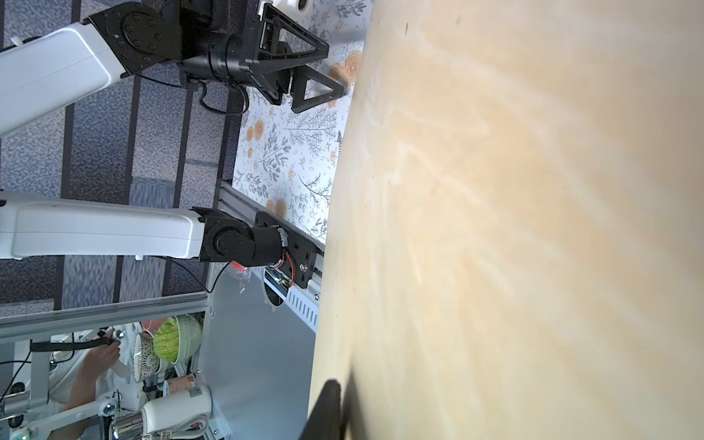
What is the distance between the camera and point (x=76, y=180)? 621 millimeters.
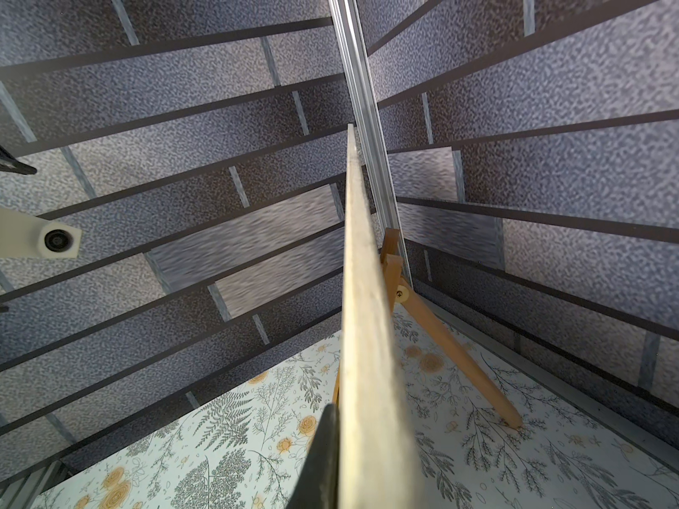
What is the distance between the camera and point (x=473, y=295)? 497 millimeters.
